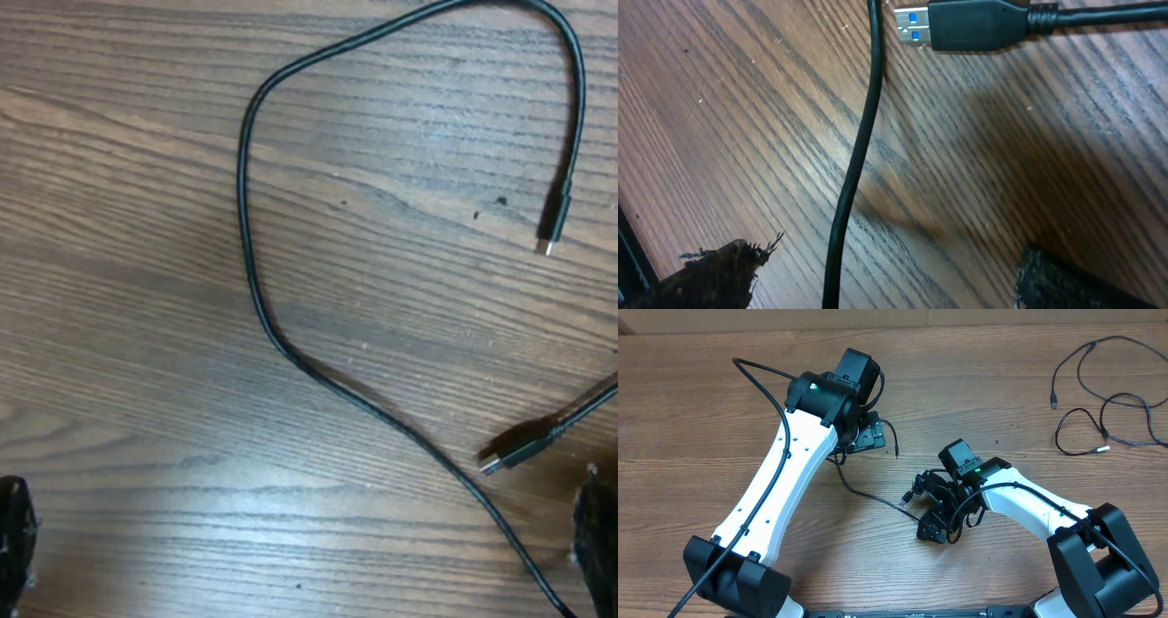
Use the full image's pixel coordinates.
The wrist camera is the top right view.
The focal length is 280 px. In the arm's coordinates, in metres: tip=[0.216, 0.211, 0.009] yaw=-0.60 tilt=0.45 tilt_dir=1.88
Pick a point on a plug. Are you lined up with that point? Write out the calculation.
Plug: pixel (963, 24)
Spot straight below the gripper: (909, 230)
Gap right in the picture ≈ 0.020 m
Gap up in the picture ≈ 0.075 m
Picture right, in the arm's axes = (cos(yaw), sin(yaw)) = (cos(-0.60), sin(-0.60)) = (0.825, -0.565)
Picture up, in the arm's axes = (-sin(yaw), cos(yaw)) = (0.565, 0.825)
Move = gap right * picture right + gap up * picture up = 0.020 * (0.825, -0.565) + 0.075 * (0.565, 0.825) = (0.059, 0.051) m
Target = tip + move = (0.216, 0.211) + (0.059, 0.051) = (0.275, 0.262) m
Length of the move = sqrt(0.059^2 + 0.051^2) = 0.078 m
Lined up (within 0.02 m)? 0.078 >= 0.02, so no
